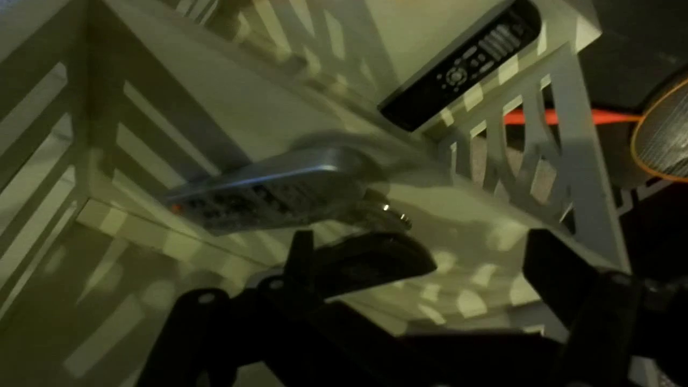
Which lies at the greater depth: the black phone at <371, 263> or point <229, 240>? Point <229, 240>.
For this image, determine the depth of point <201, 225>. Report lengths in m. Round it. 0.30 metres.
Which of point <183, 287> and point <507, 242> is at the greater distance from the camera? Point <183, 287>.
